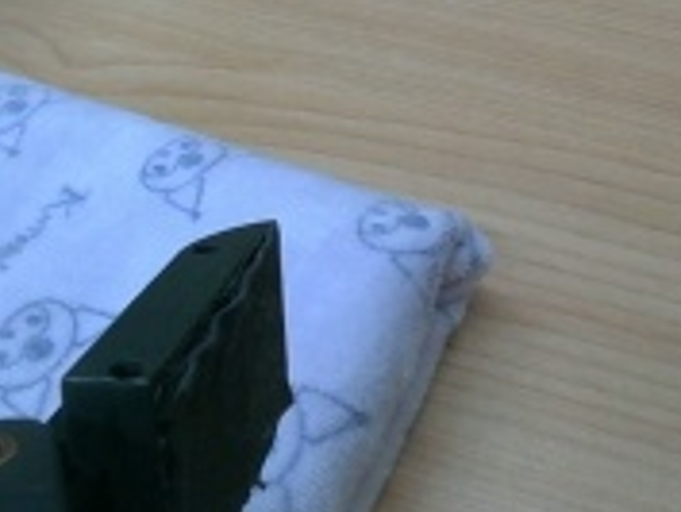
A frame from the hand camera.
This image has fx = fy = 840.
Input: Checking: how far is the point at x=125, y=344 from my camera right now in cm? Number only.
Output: 7.6
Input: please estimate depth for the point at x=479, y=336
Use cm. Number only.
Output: 18.2
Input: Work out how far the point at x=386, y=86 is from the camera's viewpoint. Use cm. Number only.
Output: 24.0
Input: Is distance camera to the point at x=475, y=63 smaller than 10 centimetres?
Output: no
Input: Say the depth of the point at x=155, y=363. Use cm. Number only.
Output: 7.2
